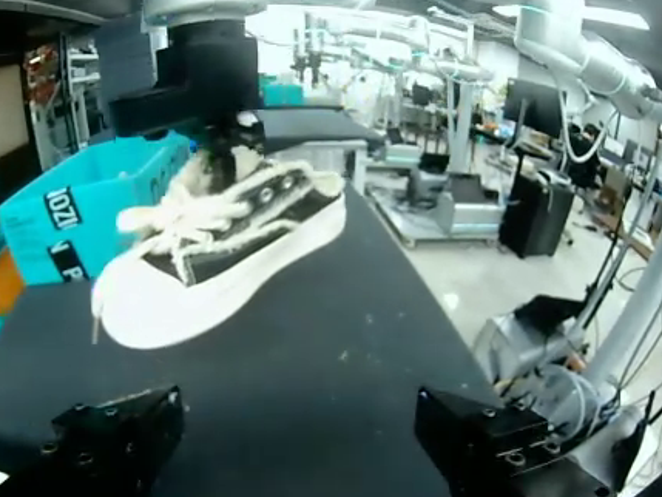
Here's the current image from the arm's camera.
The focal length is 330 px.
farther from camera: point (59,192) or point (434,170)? point (434,170)
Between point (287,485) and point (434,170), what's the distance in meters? 2.489
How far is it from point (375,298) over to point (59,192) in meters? 0.479
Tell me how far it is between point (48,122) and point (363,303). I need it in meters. 3.714
